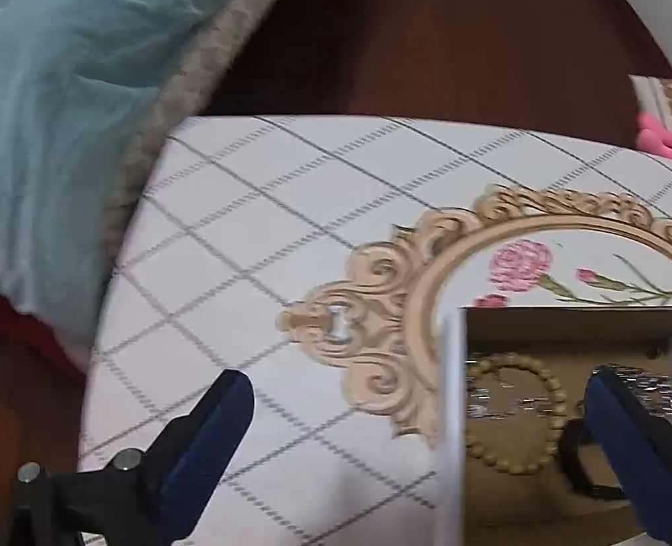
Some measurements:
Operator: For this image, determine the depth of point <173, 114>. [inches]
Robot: 15.1
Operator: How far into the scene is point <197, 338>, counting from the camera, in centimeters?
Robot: 26.3
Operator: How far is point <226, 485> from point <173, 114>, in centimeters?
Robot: 34.8
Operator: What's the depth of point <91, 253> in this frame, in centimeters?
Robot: 27.1
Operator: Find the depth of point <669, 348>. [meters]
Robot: 0.210
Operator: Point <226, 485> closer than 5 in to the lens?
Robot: no
